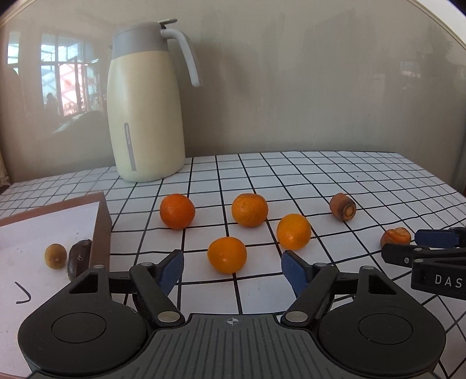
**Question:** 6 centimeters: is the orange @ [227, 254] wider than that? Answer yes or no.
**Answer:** no

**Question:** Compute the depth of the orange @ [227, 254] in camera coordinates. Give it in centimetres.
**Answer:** 17.5 centimeters

